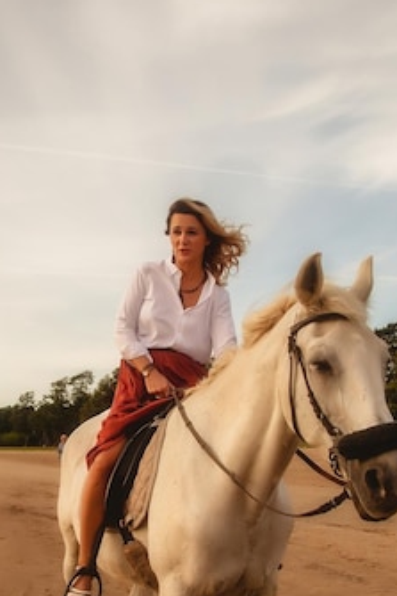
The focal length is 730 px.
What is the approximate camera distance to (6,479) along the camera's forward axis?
32080mm

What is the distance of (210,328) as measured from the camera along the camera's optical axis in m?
5.09

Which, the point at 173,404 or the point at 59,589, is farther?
the point at 59,589

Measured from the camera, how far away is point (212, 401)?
4.17 metres

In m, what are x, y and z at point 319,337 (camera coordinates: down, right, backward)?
(0.19, 0.55, -3.36)

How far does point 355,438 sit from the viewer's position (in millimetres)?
2950

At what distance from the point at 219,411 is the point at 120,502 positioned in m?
1.05

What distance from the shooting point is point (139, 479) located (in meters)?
4.38

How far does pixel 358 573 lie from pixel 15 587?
469 cm

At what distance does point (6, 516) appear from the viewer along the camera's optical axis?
18.0m

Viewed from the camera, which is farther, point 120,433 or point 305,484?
point 305,484

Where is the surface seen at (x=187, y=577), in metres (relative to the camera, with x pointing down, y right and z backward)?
(1.45, -0.05, -3.67)

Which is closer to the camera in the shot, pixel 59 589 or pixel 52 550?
pixel 59 589

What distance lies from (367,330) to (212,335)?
74.1 inches

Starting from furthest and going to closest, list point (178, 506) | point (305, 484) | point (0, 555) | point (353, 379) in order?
point (305, 484)
point (0, 555)
point (178, 506)
point (353, 379)

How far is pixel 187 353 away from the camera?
5.01m

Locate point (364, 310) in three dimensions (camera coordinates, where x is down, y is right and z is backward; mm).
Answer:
(67, 789, -3516)

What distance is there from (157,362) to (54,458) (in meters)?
58.9

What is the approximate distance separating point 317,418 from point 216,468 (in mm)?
804

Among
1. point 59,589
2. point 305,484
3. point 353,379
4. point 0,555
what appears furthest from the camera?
point 305,484

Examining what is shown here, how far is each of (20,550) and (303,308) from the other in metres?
10.7

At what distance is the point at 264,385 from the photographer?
3794mm

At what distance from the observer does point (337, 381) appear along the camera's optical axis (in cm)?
324
